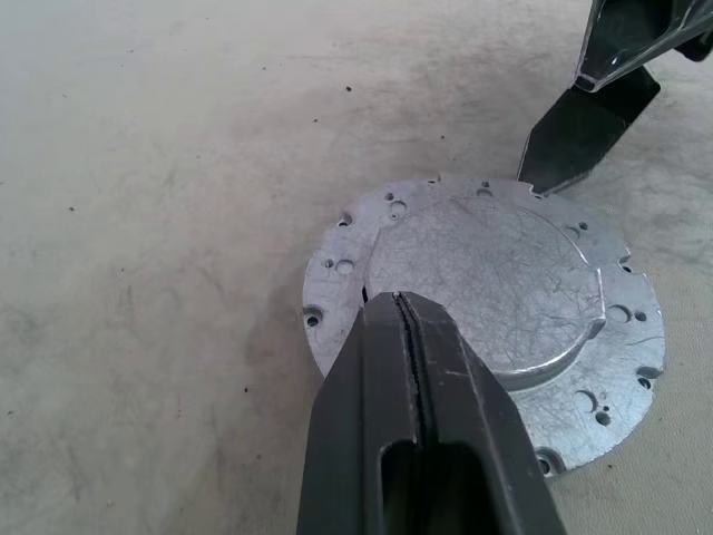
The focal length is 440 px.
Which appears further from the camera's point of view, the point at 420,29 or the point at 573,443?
the point at 420,29

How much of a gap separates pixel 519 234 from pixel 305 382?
3.04 inches

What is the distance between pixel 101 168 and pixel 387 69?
0.500 ft

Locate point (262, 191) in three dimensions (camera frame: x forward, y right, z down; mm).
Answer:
(182, -38, -34)

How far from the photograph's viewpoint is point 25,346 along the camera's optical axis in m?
0.143

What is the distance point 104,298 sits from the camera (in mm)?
151

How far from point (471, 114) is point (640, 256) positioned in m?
0.101

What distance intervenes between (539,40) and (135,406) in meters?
0.281

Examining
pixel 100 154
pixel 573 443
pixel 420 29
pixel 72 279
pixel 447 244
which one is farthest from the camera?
pixel 420 29

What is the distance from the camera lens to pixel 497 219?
133mm

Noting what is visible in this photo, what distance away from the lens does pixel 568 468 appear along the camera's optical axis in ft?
0.315

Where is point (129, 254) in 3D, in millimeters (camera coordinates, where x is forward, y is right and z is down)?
(162, -82, -7)

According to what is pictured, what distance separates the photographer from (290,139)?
0.203 meters

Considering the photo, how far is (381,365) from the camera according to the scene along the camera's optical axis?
0.219 feet

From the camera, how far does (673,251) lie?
0.534 ft

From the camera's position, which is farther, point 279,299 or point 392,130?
point 392,130

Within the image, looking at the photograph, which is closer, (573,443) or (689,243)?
(573,443)

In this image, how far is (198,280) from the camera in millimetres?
155

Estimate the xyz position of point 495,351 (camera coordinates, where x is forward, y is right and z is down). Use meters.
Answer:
(0.105, 0.034, 0.019)

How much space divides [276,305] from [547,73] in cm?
19.8

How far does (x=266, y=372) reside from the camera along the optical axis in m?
0.135

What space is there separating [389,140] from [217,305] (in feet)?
0.359

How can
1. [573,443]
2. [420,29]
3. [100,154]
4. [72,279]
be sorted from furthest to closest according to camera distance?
[420,29], [100,154], [72,279], [573,443]
